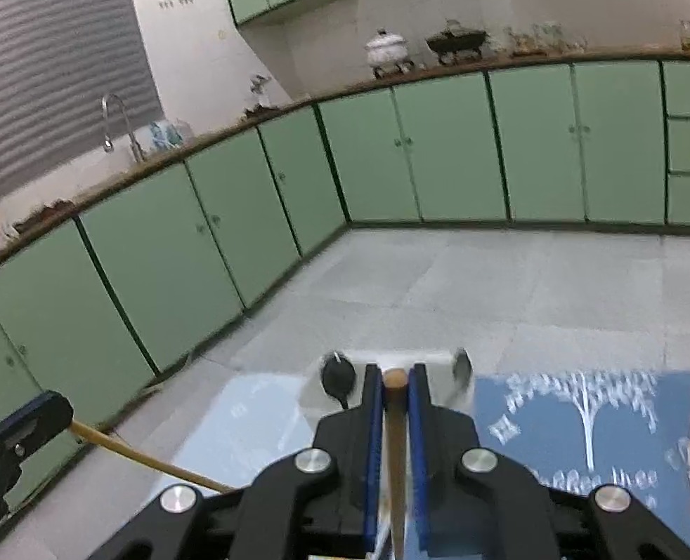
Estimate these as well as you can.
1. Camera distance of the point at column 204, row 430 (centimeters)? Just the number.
54.2
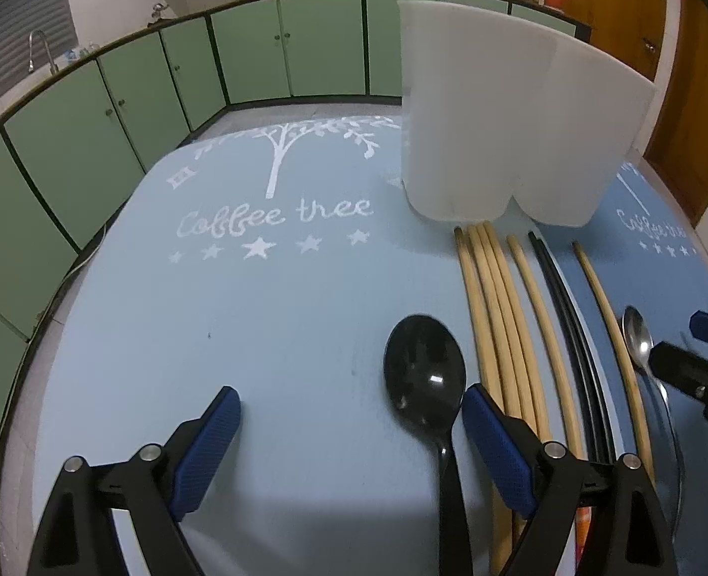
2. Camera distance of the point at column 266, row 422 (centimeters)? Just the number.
11.0
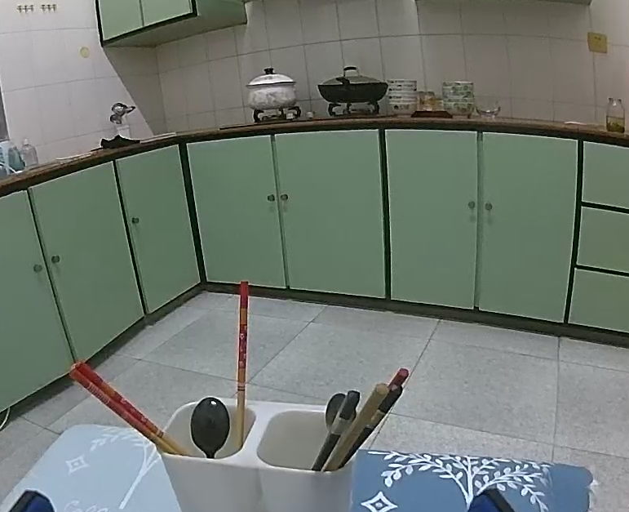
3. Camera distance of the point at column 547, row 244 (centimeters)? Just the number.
168.2
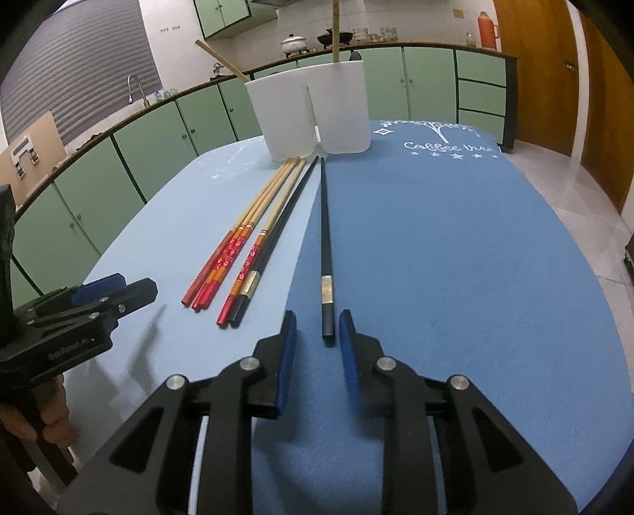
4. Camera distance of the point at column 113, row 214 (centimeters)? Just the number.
100.0
